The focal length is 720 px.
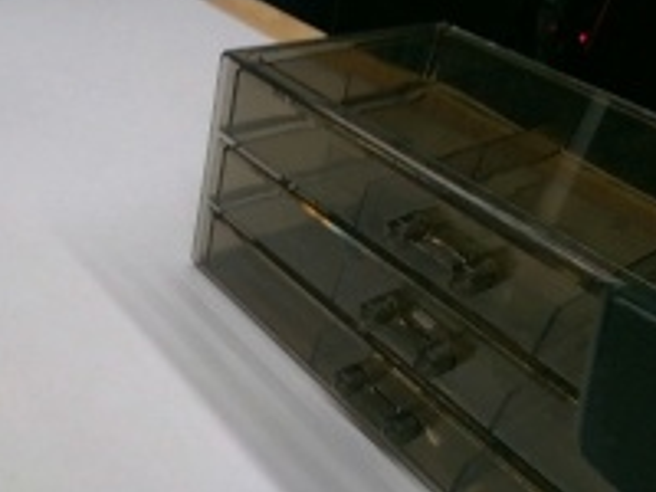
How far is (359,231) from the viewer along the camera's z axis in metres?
0.252

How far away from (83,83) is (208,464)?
32.9 centimetres

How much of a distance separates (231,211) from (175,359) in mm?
66

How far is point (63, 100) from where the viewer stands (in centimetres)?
44.9

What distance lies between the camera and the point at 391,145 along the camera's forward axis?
23.5cm

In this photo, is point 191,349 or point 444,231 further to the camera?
point 191,349

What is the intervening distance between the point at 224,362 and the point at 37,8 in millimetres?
445

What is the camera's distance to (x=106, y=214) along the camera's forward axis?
1.154 feet

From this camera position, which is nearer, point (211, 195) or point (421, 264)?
point (421, 264)

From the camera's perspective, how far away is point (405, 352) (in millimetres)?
249

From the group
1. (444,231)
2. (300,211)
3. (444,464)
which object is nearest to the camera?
(444,231)

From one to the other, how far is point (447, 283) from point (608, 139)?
0.128 metres

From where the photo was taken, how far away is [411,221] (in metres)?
0.234

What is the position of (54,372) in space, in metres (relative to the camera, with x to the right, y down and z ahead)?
(-0.104, 0.048, 0.258)

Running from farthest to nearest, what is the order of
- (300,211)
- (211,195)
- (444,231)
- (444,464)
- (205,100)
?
(205,100) > (211,195) > (300,211) > (444,464) > (444,231)

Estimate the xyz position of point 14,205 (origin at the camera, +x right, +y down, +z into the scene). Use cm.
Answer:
(-15.8, -2.1, 34.1)

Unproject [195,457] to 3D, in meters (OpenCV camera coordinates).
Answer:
(-0.046, 0.074, 0.243)

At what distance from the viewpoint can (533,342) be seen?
0.215 meters

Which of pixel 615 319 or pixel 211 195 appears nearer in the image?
pixel 615 319

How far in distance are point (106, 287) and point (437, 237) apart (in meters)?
0.153

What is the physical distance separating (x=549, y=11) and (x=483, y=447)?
1789 mm

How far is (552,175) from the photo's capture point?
13.19 inches

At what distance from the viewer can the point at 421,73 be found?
361 mm
